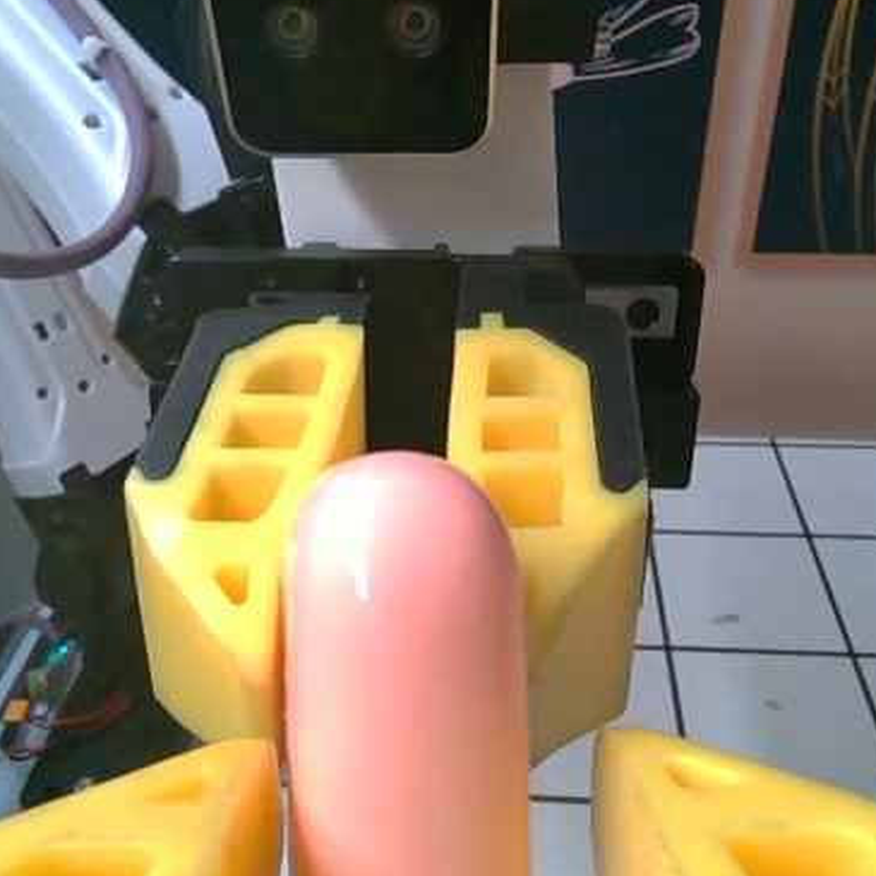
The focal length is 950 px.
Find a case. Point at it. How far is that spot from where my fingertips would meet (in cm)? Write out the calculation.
Where the fingertips would meet: at (433, 782), depth ≈ 9.3 cm
Case: at (409, 738), depth ≈ 7.7 cm
Ahead = object depth - fingertip depth = 7.7 - 9.3 = -1.6 cm
Right of the fingertips ≈ -0.2 cm
Down from the fingertips ≈ -1.0 cm
Straight-line distance = sqrt(ahead^2 + right^2 + down^2) = sqrt((-1.6)^2 + (-0.2)^2 + (-1.0)^2) = 1.9 cm
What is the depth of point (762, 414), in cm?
76.0
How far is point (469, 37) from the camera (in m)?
0.134
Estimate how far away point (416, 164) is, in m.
0.169
